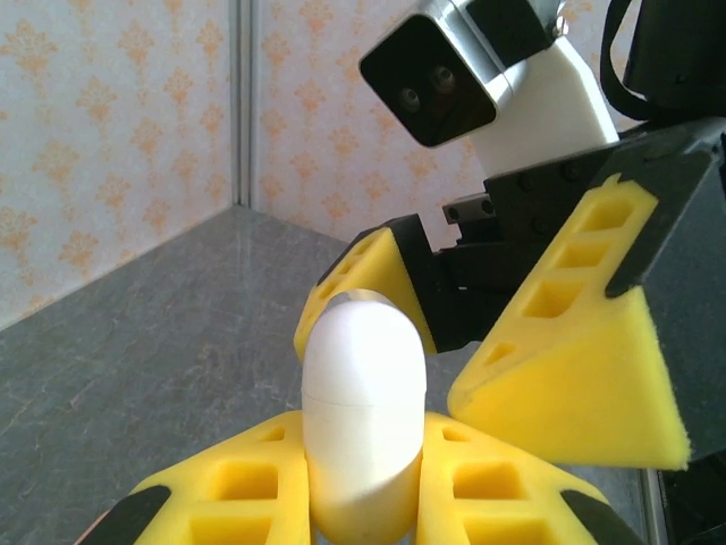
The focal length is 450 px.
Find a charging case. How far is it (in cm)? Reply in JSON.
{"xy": [363, 397], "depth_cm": 6.7}
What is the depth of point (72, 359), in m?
0.493
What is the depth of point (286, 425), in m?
0.081
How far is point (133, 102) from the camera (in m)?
0.611
